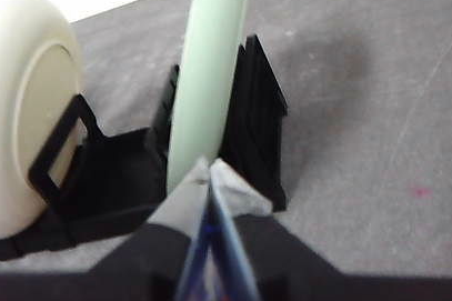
### From the camera's view, is the low black plastic slotted rack at 111,189 to the right of my hand? (Y/N)
N.

### do the fingertips overshoot the low black plastic slotted rack at 111,189 when the gripper goes 0.5 m forward? (Y/N)
Y.

